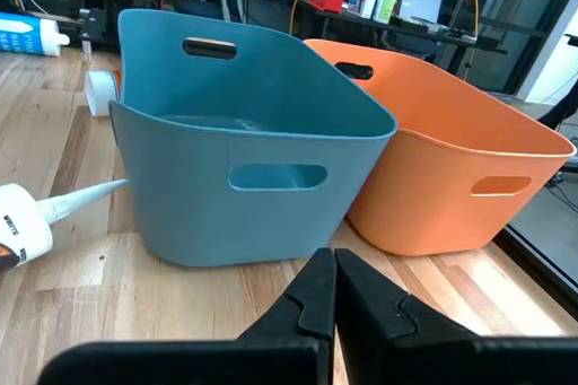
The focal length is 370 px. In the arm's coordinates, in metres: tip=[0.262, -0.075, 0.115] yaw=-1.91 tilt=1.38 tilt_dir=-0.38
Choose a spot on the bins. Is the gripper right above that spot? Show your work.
Bins: at (295, 221)
Going straight down, the gripper lands: below the image
Error right in the image ~ -0.004 m
Error up in the image ~ 0.120 m
Image right, in the arm's axes = (cos(yaw), sin(yaw)) = (cos(-1.91), sin(-1.91)) = (-0.333, -0.943)
Image up, in the arm's axes = (-sin(yaw), cos(yaw)) = (0.943, -0.333)
Move = error right * image right + error up * image up = -0.004 * (-0.333, -0.943) + 0.120 * (0.943, -0.333) = (0.114, -0.036) m
Target = tip + move = (0.262, -0.075) + (0.114, -0.036) = (0.376, -0.111) m
Distance to move = sqrt(0.114**2 + (-0.036)**2) = 0.120 m
Lined up (within 0.02 m)? 0.120 >= 0.02, so no
